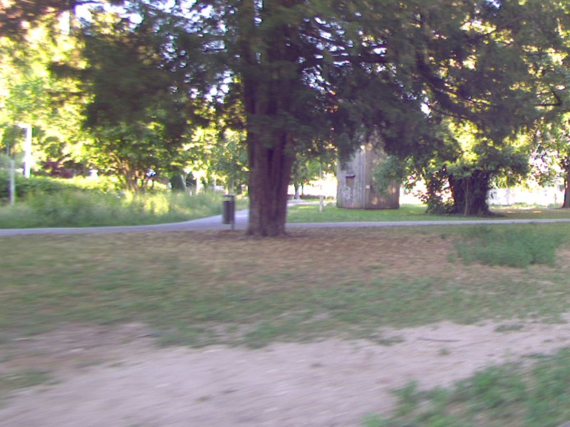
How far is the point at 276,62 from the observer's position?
9.96m

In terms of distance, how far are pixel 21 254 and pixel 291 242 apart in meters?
4.48

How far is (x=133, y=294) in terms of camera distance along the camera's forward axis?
7.27m

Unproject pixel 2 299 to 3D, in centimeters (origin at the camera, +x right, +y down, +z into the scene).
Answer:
(-288, 85, 685)

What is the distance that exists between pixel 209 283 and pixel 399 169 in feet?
75.6

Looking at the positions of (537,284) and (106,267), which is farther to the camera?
(106,267)

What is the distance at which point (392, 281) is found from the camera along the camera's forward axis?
8.05 meters

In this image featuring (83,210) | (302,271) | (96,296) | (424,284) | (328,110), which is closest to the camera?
(96,296)

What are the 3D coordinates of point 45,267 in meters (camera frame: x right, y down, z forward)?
(-3.16, 0.69, 8.73)

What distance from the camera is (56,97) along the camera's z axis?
1394 cm

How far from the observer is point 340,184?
40.6m

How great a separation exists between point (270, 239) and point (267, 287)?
189 inches

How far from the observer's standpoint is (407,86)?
11044 millimetres

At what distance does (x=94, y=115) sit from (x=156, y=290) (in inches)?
219

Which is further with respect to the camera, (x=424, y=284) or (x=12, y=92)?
(x=12, y=92)

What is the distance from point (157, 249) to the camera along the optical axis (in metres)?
10.7

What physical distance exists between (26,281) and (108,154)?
85.5 ft

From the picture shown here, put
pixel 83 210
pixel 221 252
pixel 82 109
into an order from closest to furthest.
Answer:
pixel 221 252, pixel 82 109, pixel 83 210

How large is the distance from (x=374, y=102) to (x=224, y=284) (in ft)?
14.0

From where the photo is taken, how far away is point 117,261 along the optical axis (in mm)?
9134

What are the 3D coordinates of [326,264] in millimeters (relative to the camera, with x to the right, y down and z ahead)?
(653, 760, 9184)

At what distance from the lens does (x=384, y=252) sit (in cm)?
1061

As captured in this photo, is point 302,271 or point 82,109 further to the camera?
point 82,109
